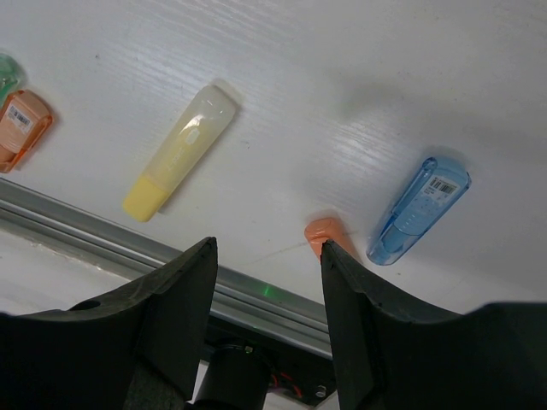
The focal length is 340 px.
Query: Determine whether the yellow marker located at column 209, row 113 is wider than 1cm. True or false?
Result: True.
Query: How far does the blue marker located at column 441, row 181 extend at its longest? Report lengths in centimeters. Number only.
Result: 8.4
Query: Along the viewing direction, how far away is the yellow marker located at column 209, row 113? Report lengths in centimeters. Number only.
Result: 19.0
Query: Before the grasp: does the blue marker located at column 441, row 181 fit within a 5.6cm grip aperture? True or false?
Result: True.
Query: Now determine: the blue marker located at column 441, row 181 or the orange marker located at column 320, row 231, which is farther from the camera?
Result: orange marker
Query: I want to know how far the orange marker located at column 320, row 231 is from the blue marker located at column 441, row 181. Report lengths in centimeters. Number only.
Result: 7.9
